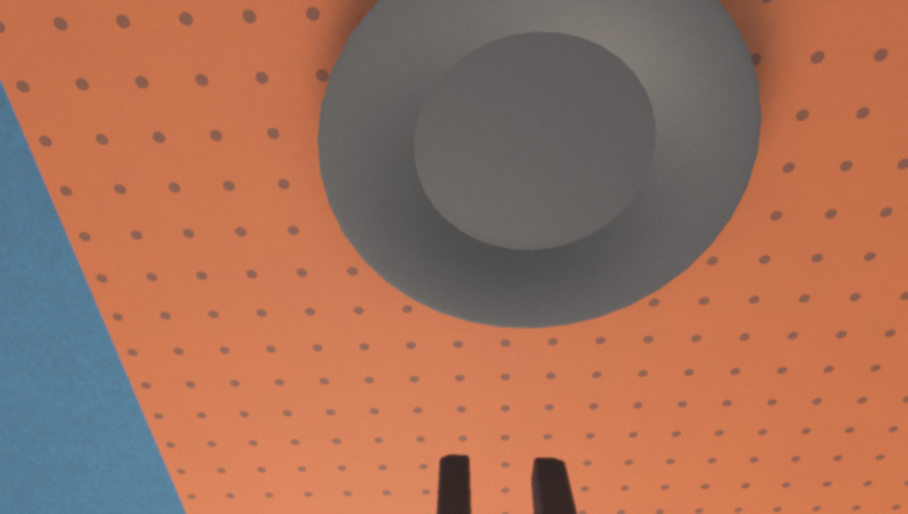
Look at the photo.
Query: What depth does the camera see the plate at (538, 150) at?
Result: 324 millimeters
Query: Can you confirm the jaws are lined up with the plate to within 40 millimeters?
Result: no
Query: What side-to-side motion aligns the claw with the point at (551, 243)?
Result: right: 40 millimeters
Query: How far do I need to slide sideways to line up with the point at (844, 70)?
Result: right: 159 millimeters
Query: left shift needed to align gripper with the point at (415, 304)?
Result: yes
